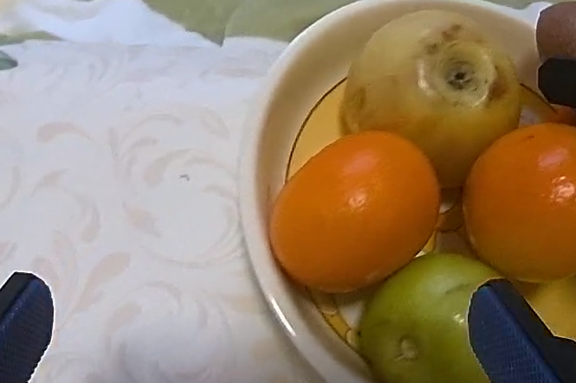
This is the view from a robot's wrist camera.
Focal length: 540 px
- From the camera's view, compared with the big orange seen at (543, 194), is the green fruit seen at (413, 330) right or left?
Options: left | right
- left
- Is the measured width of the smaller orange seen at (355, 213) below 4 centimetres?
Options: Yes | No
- No
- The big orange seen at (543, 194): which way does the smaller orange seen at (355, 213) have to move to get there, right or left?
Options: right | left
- right
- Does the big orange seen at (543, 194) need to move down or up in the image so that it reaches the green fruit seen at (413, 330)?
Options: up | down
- down
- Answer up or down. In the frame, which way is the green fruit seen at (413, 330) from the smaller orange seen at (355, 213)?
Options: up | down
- down
